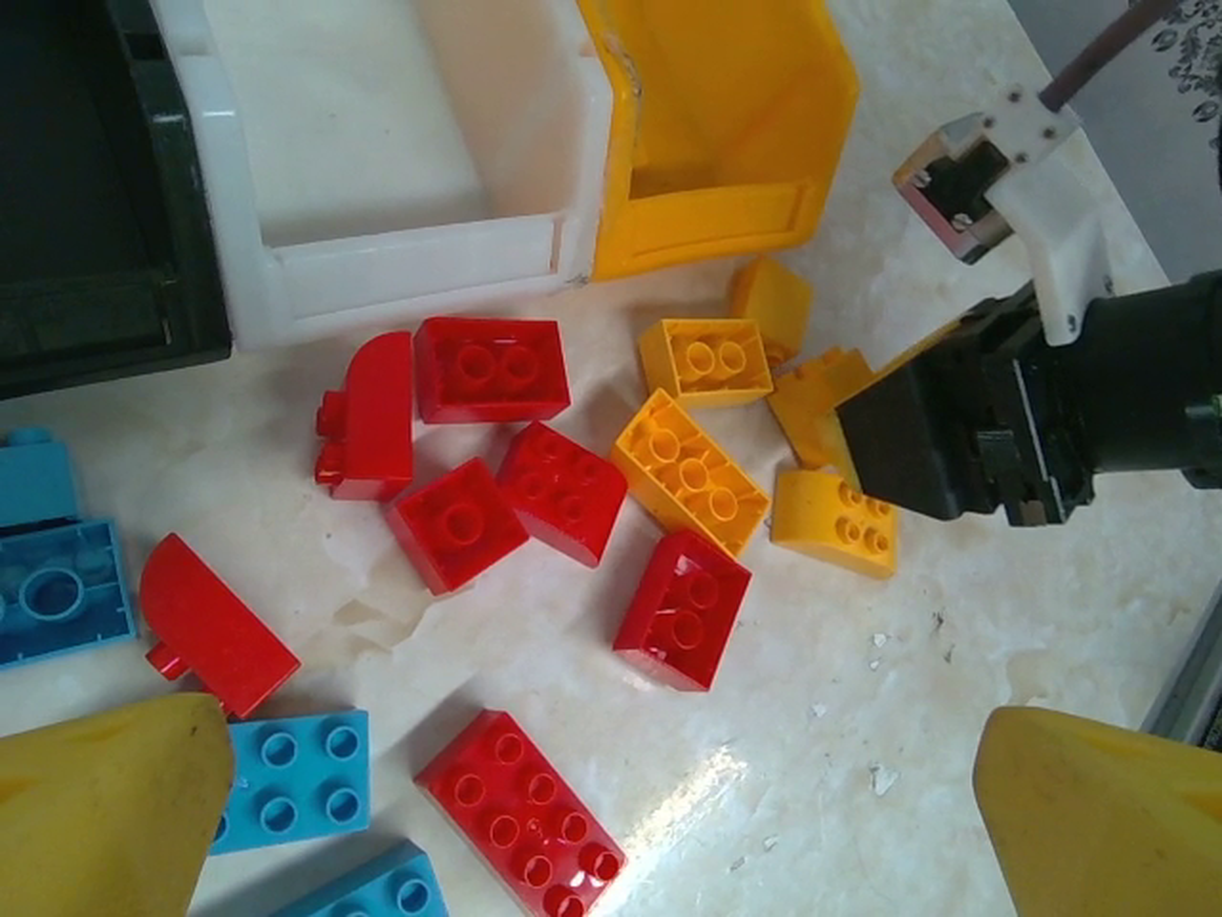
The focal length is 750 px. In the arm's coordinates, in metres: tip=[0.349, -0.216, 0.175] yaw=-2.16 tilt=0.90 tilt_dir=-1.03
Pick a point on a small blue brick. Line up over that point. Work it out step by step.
Small blue brick: pixel (302, 765)
Spot straight below the gripper: (371, 727)
Gap right in the picture ≈ -0.017 m
Gap up in the picture ≈ -0.009 m
Picture right, in the arm's axes = (cos(yaw), sin(yaw)) = (cos(-2.16), sin(-2.16)) = (-0.556, -0.831)
Picture up, in the arm's axes = (-sin(yaw), cos(yaw)) = (0.831, -0.556)
Move = gap right × picture right + gap up × picture up = -0.017 × (-0.556, -0.831) + (-0.009) × (0.831, -0.556) = (0.002, 0.019) m
Target = tip + move = (0.349, -0.216) + (0.002, 0.019) = (0.351, -0.197) m
Length of the move = √(0.002² + 0.019²) = 0.019 m
Lined up already (within 0.02 m)? 0.019 < 0.02, so yes
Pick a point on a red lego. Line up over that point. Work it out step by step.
Red lego: pixel (489, 782)
Spot straight below the gripper: (371, 727)
Gap right in the picture ≈ 0.036 m
Gap up in the picture ≈ -0.014 m
Picture right, in the arm's axes = (cos(yaw), sin(yaw)) = (cos(-2.16), sin(-2.16)) = (-0.556, -0.831)
Picture up, in the arm's axes = (-sin(yaw), cos(yaw)) = (0.831, -0.556)
Move = gap right × picture right + gap up × picture up = 0.036 × (-0.556, -0.831) + (-0.014) × (0.831, -0.556) = (-0.032, -0.022) m
Target = tip + move = (0.349, -0.216) + (-0.032, -0.022) = (0.317, -0.238) m
Length of the move = √((-0.032)² + (-0.022)²) = 0.039 m
Lined up already (within 0.02 m)? 0.039 ≥ 0.02, so no
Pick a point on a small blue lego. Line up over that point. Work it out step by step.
Small blue lego: pixel (65, 602)
Spot straight below the gripper: (371, 727)
Gap right in the picture ≈ -0.079 m
Gap up in the picture ≈ 0.029 m
Picture right, in the arm's axes = (cos(yaw), sin(yaw)) = (cos(-2.16), sin(-2.16)) = (-0.556, -0.831)
Picture up, in the arm's axes = (-sin(yaw), cos(yaw)) = (0.831, -0.556)
Move = gap right × picture right + gap up × picture up = -0.079 × (-0.556, -0.831) + 0.029 × (0.831, -0.556) = (0.068, 0.050) m
Target = tip + move = (0.349, -0.216) + (0.068, 0.050) = (0.417, -0.166) m
Length of the move = √(0.068² + 0.050²) = 0.084 m
Lined up already (within 0.02 m)? 0.084 ≥ 0.02, so no
